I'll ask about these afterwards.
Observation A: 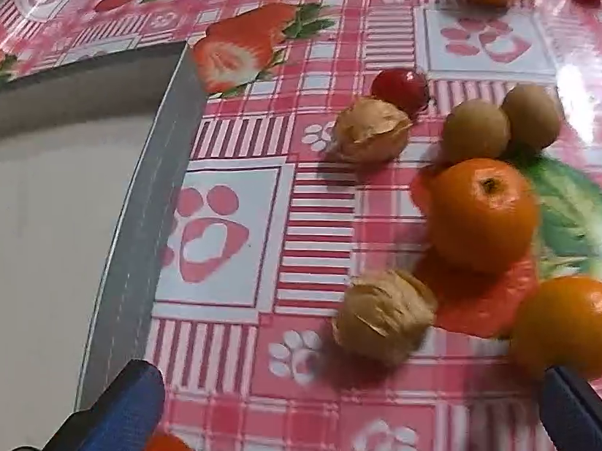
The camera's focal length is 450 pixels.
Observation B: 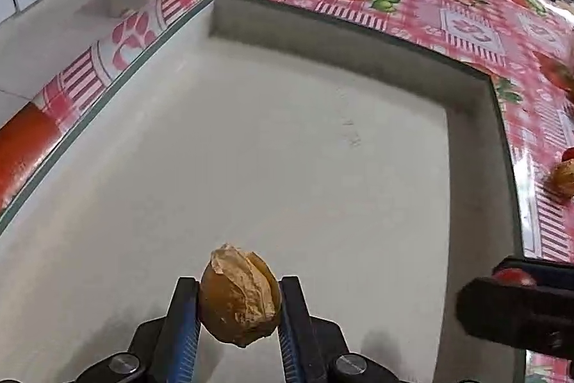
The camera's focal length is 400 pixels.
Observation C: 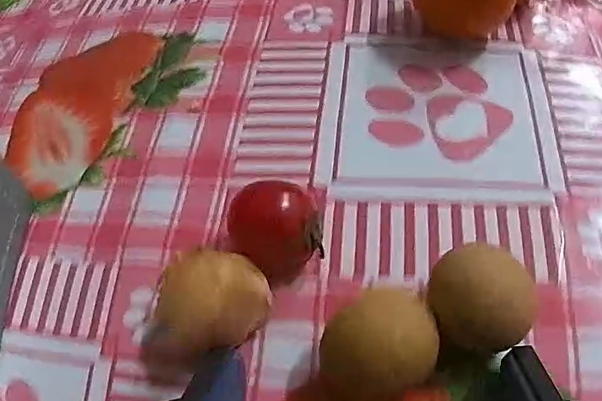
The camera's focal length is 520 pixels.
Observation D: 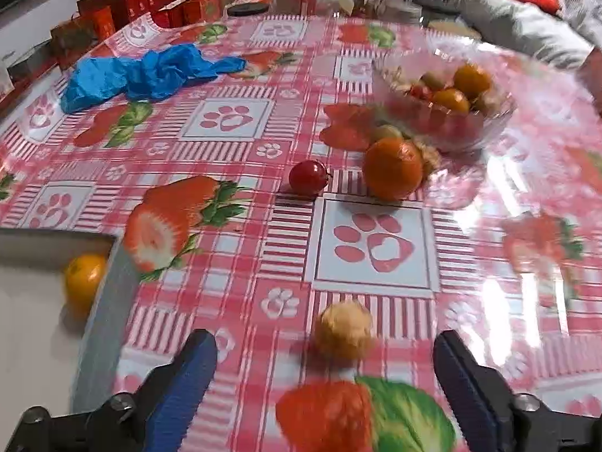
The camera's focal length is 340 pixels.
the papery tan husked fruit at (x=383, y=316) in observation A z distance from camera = 12 cm
